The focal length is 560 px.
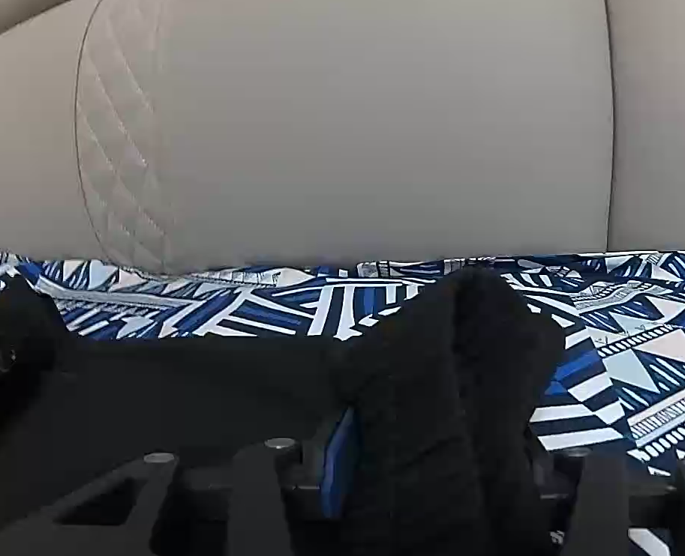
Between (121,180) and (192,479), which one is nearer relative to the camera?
(192,479)

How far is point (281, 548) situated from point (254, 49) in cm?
31.6

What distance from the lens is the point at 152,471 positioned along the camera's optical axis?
0.088 m

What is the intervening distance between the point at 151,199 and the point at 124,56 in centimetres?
10.7

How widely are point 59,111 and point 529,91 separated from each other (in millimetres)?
347

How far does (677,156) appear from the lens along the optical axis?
0.269m

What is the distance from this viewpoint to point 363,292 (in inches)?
12.18

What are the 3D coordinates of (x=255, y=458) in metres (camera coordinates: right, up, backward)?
(-0.016, -0.031, -0.094)

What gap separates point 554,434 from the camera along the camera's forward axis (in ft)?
0.573

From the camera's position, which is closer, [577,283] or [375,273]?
[577,283]

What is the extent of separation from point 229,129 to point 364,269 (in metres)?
0.122

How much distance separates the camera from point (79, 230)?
0.408 meters

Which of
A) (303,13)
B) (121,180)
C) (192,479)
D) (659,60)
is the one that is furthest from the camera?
(121,180)

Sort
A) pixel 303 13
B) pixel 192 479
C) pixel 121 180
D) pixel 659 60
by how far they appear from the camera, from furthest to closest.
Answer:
pixel 121 180 > pixel 303 13 > pixel 659 60 > pixel 192 479

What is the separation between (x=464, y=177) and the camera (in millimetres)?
308

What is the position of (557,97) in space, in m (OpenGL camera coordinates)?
(0.116, 0.102, -0.283)

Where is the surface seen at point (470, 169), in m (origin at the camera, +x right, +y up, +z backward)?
(0.071, 0.062, -0.306)

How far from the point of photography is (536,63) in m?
0.281

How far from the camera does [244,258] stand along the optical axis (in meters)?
0.366

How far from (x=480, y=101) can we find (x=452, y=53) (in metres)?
0.032

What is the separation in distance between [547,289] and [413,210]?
9.3 centimetres

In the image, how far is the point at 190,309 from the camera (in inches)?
12.96
